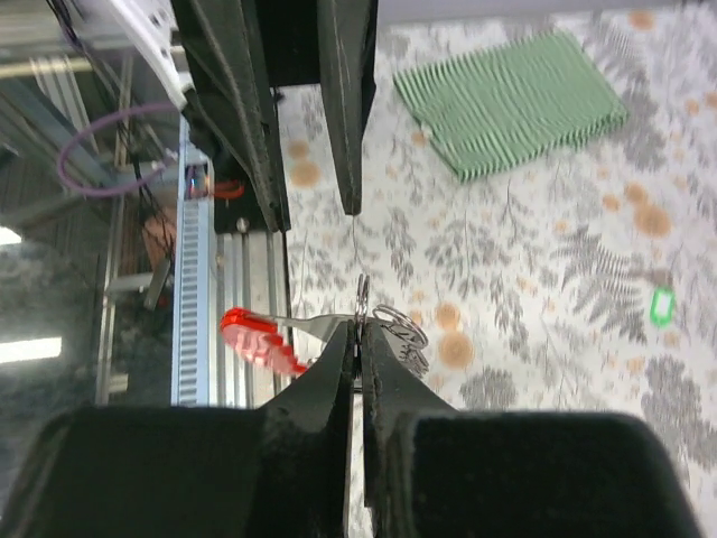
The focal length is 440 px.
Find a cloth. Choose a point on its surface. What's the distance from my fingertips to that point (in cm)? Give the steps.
Where the fingertips would meet: at (360, 329), depth ~ 14.9 cm
Cloth: at (510, 101), depth ~ 60.8 cm
Forward = object depth - fingertip depth = 60.8 - 14.9 = 45.9 cm
Right of the fingertips ~ 20.7 cm
Down from the fingertips ~ -25.9 cm
Straight-line distance = sqrt(forward**2 + right**2 + down**2) = sqrt(45.9**2 + 20.7**2 + (-25.9)**2) = 56.6 cm
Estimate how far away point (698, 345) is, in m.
0.502
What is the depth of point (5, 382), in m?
0.472
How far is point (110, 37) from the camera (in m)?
0.651
